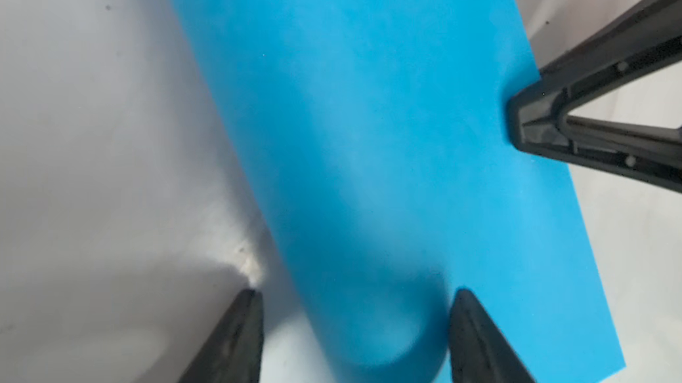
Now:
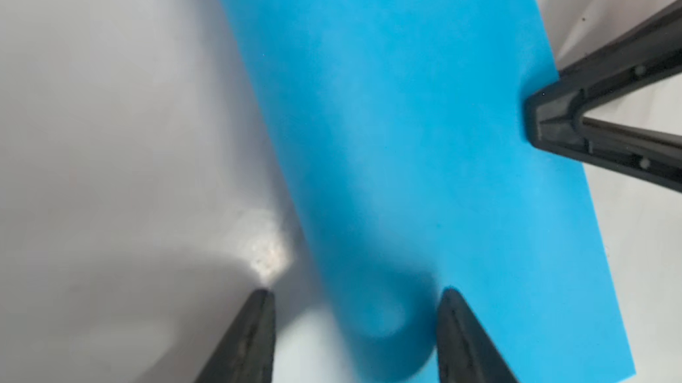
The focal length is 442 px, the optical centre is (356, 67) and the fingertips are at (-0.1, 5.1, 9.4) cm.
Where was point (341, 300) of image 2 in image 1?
[318, 308]
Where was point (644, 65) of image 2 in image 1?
[626, 60]
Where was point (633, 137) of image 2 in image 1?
[617, 134]
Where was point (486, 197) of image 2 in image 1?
[473, 202]
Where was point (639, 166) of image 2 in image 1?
[625, 164]
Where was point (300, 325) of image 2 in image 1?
[279, 334]
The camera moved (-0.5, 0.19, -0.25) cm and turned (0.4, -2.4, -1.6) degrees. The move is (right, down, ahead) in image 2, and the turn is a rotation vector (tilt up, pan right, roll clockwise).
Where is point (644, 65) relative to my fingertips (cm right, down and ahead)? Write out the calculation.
Same point in image 1: (626, 60)
Lens distortion: small
Without the rotation = (626, 60) rotated by (-0.4, 2.4, 1.6) degrees = (652, 71)
Shift in x = 652 - 644 = 8 px, too small to triangulate
Depth ≈ 12.2 cm
Right of the camera = (x - centre x) * depth / focal length = (644 - 356) * 12.2 / 442 = 7.9 cm
Down from the camera = (y - centre y) * depth / focal length = (65 - 67) * 12.2 / 442 = -0.1 cm
Offset = (right, down, depth) - fingertips = (7.9, -0.1, 12.2) - (-0.1, 5.1, 9.4) = (8.0, -5.2, 2.8) cm
Between the fingers? no
